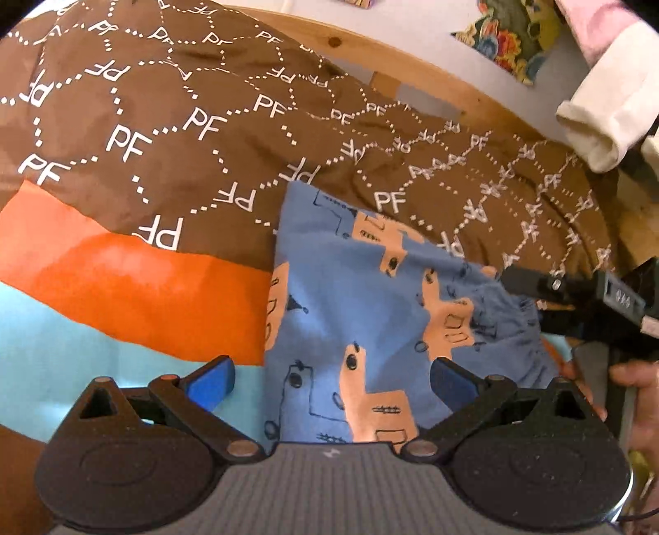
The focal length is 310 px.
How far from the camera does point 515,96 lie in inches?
19.70

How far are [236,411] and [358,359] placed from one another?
0.071 m

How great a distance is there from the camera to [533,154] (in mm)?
416

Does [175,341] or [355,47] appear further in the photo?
[355,47]

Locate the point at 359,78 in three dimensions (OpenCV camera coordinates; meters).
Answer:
(0.044, -0.345, 0.423)

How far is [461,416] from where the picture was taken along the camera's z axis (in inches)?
2.76

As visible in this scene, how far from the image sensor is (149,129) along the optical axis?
0.564 ft

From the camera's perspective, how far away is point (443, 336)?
192 mm

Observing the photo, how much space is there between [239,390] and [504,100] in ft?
2.408

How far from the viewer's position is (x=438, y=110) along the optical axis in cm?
47.2

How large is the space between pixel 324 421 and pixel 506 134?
54.8 cm

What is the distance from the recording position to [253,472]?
5.1 cm

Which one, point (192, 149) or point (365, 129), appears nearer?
point (192, 149)

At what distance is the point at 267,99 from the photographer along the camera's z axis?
0.816 feet

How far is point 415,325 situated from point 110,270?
0.615 feet

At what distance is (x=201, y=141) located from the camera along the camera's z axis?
0.207m

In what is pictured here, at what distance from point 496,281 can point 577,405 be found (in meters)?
0.200

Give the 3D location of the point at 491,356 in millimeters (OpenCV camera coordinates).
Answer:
(109, 49, 184)

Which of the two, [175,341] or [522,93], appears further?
[522,93]

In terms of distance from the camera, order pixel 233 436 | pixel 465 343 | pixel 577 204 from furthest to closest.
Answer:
pixel 577 204, pixel 465 343, pixel 233 436

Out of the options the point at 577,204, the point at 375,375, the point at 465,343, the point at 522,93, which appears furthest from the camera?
the point at 522,93

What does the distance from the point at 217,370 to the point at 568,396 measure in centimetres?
13.1

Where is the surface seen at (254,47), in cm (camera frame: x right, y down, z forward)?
(-9.4, -28.5, 27.3)
